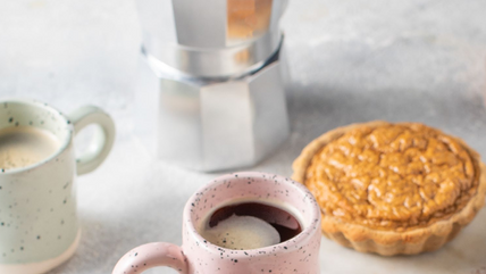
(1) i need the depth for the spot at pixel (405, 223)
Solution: 64.5 centimetres from the camera.
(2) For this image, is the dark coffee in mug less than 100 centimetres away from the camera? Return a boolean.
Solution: True
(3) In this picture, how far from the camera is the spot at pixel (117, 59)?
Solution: 84.8 centimetres from the camera.
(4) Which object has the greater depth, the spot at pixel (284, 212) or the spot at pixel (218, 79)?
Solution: It would be the spot at pixel (218, 79).
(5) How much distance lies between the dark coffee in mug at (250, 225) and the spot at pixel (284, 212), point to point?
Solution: Roughly 1.8 centimetres.
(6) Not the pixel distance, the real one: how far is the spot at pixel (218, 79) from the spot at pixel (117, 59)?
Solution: Straight line: 18.3 centimetres.
